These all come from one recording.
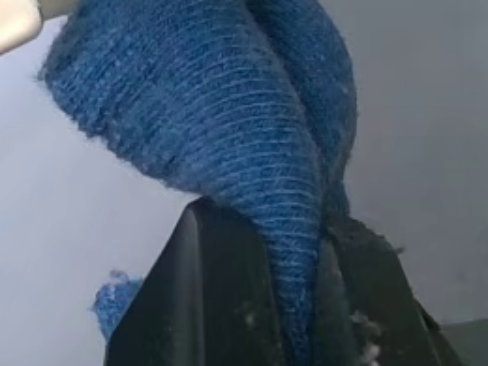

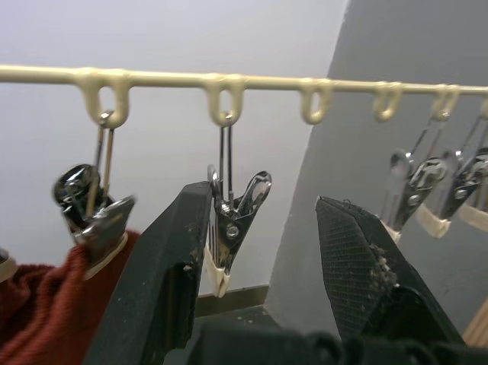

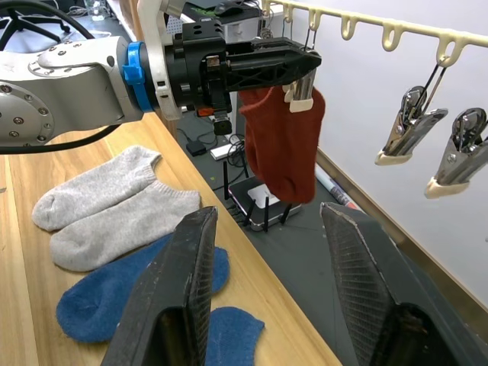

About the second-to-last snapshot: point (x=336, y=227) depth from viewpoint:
3.6 inches
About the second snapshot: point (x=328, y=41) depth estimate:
29.4 inches
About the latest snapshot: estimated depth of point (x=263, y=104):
12.6 inches
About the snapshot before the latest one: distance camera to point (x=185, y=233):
2.8 inches
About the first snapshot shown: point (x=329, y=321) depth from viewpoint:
2.9 inches
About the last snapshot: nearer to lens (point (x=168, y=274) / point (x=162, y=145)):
Point (x=168, y=274)
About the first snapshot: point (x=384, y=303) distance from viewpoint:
2.9 inches
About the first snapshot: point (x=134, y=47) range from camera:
3.6 inches
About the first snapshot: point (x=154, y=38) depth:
3.6 inches
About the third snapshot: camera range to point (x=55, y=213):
15.0 inches
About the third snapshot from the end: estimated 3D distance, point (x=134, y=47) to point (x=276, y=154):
0.9 inches
